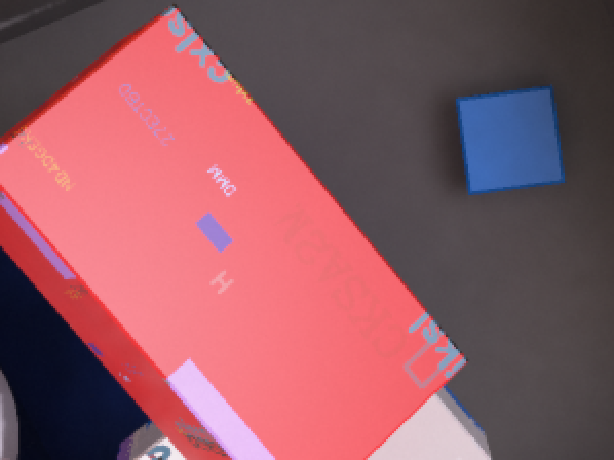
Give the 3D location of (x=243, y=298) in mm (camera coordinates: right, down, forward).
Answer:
(-15, 17, 465)

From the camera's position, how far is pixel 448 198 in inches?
26.04

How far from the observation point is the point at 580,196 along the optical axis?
65.6 cm

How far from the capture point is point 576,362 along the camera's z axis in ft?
2.17

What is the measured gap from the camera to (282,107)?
665 mm

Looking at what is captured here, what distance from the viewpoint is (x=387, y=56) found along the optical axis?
2.165ft

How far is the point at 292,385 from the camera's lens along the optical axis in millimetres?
468

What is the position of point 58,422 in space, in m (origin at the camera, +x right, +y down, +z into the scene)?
(-0.088, 0.068, 0.680)

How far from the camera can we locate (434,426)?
558mm

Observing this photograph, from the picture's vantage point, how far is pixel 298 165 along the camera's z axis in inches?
18.51

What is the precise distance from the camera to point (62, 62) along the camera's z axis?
67.3 cm
